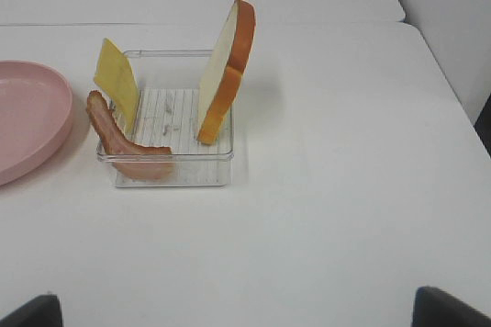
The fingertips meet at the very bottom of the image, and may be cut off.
what move, relative to the hand itself, reaches the bread slice seen at 225,69
1: left 0.1 cm, up 3.6 cm, forward 35.8 cm 2: left 0.1 cm, down 3.6 cm, forward 35.8 cm
1
how much further does the gripper need to advance to be level with the bacon strip
1: 34.8 cm 2: 59.7 cm 3: 20.2 cm 4: 11.8 cm
1
Please say if the bacon strip is on the left or right of the tool.
1: right 2: left
2
